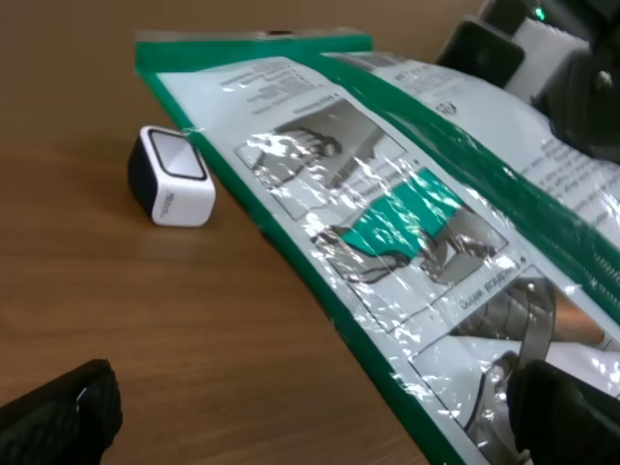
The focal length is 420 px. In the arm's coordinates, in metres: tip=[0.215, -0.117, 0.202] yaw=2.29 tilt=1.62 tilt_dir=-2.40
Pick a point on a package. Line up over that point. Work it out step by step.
Package: pixel (478, 215)
Where the gripper would land: below the picture
Offset right in the picture ≈ 0.032 m
Offset up in the picture ≈ 0.045 m
Picture right, in the arm's axes = (cos(yaw), sin(yaw)) = (cos(2.29), sin(2.29)) = (-0.659, 0.752)
Picture up, in the arm's axes = (-sin(yaw), cos(yaw)) = (-0.752, -0.659)
Move = offset right · picture right + offset up · picture up = 0.032 · (-0.659, 0.752) + 0.045 · (-0.752, -0.659) = (-0.055, -0.006) m
Target = tip + move = (0.215, -0.117) + (-0.055, -0.006) = (0.160, -0.123) m
Length of the move = √((-0.055)² + (-0.006)²) = 0.055 m
Lined up before the move (within 0.02 m)? 0.055 ≥ 0.02, so no
